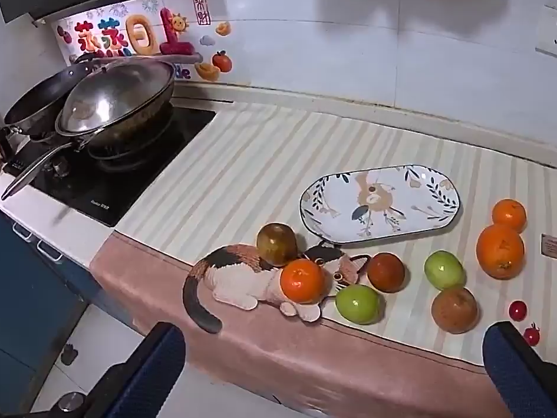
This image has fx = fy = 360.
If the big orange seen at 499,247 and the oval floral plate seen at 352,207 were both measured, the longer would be the oval floral plate.
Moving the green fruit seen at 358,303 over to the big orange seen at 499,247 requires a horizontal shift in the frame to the right.
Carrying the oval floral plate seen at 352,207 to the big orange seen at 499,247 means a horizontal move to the right in the frame.
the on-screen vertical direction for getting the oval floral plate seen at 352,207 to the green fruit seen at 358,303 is down
